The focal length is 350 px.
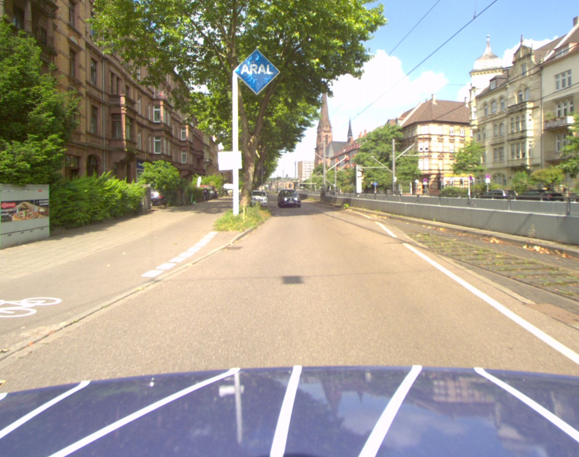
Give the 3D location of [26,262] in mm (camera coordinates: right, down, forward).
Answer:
(-5866, 713, 8209)

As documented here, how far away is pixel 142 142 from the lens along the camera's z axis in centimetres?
3813

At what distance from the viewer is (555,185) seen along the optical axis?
1569 inches

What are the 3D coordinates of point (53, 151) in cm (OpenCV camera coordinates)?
(-656, -218, 987)

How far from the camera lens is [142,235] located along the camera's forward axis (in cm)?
1254

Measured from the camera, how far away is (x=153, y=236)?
12.3 meters

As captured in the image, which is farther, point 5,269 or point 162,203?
point 162,203

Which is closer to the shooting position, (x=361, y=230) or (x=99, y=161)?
(x=361, y=230)

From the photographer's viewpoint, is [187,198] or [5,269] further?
[187,198]

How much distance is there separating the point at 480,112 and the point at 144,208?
5219 centimetres

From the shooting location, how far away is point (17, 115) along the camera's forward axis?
8957 mm

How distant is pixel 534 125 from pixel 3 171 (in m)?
51.1

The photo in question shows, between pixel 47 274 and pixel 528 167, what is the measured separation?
49898 mm

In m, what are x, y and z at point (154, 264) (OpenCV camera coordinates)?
(-3.08, 0.79, 8.31)

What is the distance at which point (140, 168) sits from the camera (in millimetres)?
37196

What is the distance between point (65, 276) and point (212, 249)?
392 centimetres

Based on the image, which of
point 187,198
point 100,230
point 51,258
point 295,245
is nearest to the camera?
point 51,258

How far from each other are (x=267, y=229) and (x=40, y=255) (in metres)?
8.10

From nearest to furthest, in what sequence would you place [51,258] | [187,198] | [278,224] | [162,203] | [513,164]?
[51,258] → [278,224] → [162,203] → [187,198] → [513,164]

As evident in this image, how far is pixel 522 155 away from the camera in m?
43.2

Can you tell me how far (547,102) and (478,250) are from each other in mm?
42586

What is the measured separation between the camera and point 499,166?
161ft

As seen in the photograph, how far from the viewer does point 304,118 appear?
38.8m
